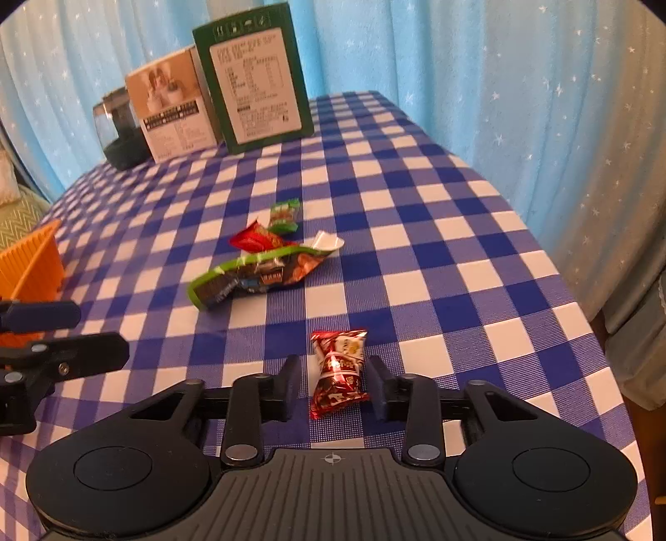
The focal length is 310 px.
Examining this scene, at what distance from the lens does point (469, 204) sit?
0.860 ft

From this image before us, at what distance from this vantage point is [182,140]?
447 millimetres

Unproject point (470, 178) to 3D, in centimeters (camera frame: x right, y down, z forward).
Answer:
(14.6, -11.5, 29.0)

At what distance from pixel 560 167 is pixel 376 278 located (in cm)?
77.5

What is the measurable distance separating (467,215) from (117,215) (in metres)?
0.442

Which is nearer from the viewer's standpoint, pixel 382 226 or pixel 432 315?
pixel 432 315

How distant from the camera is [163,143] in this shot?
448 mm

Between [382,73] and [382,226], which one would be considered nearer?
[382,226]

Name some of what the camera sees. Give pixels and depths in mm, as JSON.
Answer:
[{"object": "long green snack packet", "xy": [258, 278], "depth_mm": 211}, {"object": "green candy", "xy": [285, 213], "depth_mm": 269}, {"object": "small red candy", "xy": [338, 373], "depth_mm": 147}]

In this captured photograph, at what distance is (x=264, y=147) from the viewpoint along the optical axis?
1.321 ft

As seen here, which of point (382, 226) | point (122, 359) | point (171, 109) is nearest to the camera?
point (122, 359)

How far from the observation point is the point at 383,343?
18.6 cm

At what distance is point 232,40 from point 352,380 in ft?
1.318

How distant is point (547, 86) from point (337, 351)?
743mm

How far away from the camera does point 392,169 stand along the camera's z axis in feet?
1.019

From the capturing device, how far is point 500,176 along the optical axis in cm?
67.8

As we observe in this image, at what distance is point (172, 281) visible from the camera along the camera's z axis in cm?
25.2

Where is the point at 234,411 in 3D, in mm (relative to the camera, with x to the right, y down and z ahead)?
(-25, 32, 73)
